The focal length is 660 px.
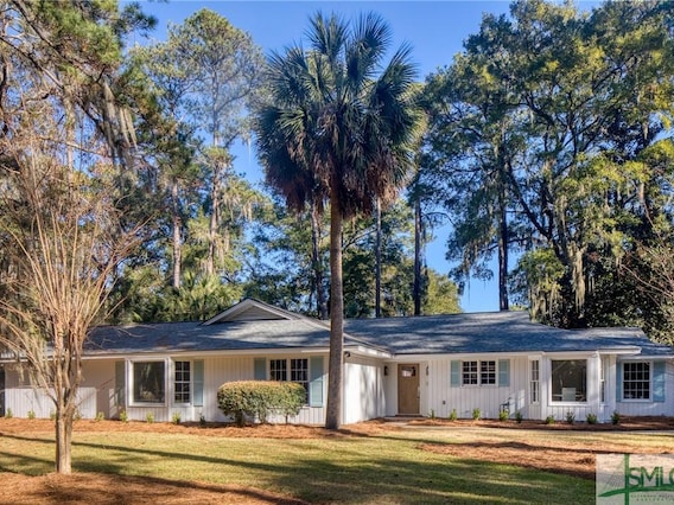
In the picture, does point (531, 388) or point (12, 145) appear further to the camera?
point (531, 388)

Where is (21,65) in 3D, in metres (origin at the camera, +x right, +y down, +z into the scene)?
(-5.56, -3.30, 11.69)

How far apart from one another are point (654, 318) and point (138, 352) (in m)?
21.3

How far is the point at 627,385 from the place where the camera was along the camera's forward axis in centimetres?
2173

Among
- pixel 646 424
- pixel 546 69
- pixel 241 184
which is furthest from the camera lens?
pixel 241 184

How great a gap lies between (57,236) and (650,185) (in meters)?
25.3

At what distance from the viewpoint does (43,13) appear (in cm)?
989

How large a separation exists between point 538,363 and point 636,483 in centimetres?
1096

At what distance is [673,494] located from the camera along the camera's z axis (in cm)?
845

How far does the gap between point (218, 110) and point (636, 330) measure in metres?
22.8

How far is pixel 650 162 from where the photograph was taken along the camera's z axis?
91.6ft

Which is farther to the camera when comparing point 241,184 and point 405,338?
point 241,184

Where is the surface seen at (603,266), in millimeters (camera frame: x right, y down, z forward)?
(11709, 600, 29057)

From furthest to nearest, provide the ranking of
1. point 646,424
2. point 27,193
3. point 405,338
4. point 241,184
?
point 241,184
point 405,338
point 646,424
point 27,193

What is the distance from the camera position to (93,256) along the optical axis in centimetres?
1077

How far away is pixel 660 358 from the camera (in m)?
20.7

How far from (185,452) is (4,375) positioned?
1285 centimetres

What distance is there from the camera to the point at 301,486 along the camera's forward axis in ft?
30.5

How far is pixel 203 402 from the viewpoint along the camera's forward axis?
19.4 m

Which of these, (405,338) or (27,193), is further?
(405,338)

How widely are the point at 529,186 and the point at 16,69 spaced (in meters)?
24.3

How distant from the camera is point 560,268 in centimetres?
2806

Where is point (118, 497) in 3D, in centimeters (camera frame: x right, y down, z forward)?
(-280, 313, 846)
